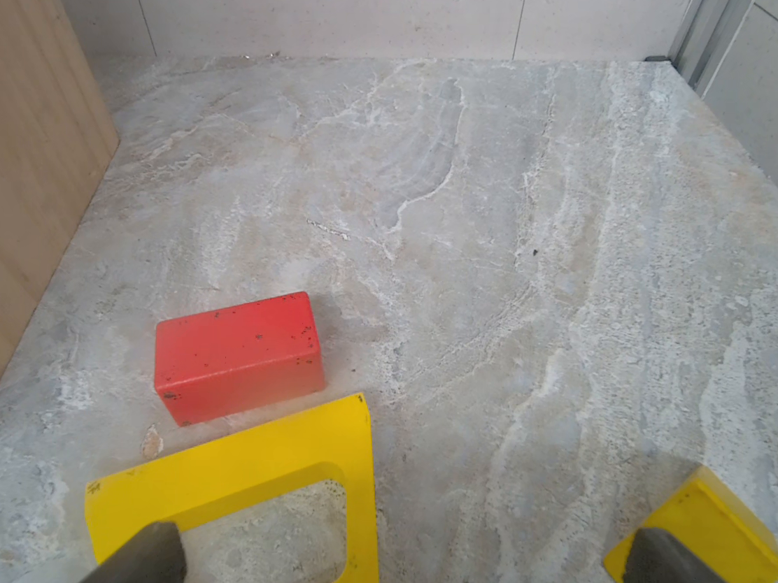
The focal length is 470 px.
Operator: Which piece, left or right, would the small yellow block at (709, 519) land in if the picture were sliced top to bottom at a point between the red block at (238, 359) and the small yellow block at (709, 519)?
Robot: Right
Operator: To crop this photo so the red block at (238, 359) is cut out but the small yellow block at (709, 519) stays in, which side should be trimmed: left or right?
Robot: Left
Operator: If a waterline drawn on the image rose steadily from its bottom edge, which of the small yellow block at (709, 519) or the red block at (238, 359) would it reach last?
Robot: The red block
